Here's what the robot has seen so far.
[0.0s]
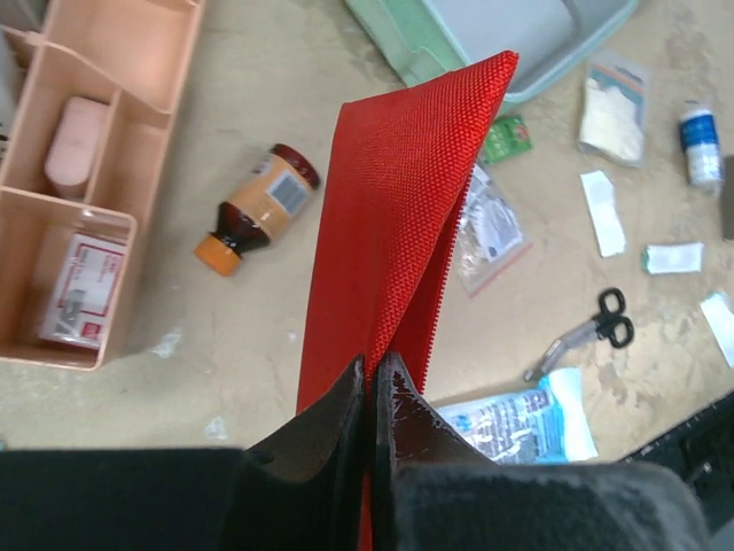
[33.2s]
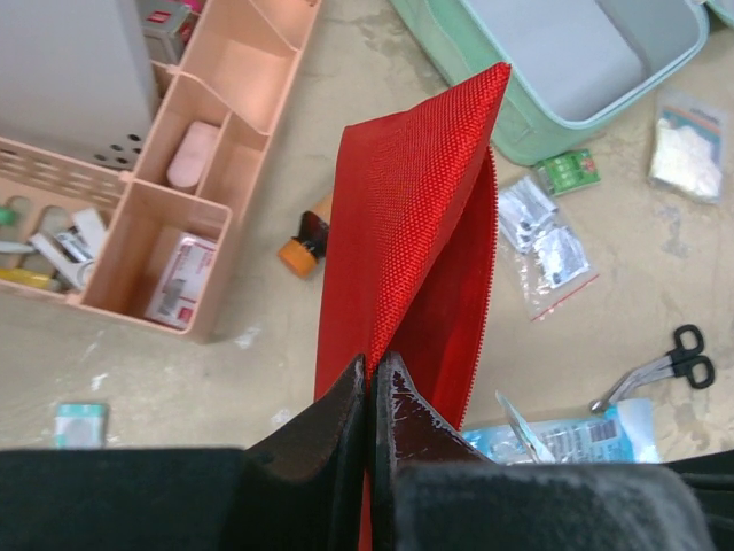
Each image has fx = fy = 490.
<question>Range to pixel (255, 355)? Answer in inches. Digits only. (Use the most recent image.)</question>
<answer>15.3</answer>
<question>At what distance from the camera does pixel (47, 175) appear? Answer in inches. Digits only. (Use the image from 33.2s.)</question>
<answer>13.8</answer>
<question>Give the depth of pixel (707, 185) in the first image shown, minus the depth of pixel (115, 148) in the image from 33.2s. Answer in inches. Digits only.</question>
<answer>6.2</answer>
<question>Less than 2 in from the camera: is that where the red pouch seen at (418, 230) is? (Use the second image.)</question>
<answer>Nope.</answer>
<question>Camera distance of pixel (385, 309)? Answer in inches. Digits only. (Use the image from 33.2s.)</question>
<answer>5.1</answer>
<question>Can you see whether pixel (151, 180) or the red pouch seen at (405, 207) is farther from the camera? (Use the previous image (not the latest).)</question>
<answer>pixel (151, 180)</answer>
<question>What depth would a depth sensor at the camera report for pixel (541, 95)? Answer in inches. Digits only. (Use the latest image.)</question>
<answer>18.7</answer>
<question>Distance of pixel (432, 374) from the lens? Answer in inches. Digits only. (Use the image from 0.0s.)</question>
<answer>16.4</answer>
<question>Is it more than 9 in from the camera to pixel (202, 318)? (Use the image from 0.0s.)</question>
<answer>Yep.</answer>
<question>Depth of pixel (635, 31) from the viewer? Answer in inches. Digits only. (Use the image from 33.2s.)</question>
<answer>19.6</answer>
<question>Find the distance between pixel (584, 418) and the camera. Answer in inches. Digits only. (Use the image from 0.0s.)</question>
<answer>17.4</answer>
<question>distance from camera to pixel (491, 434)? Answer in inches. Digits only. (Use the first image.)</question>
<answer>16.3</answer>
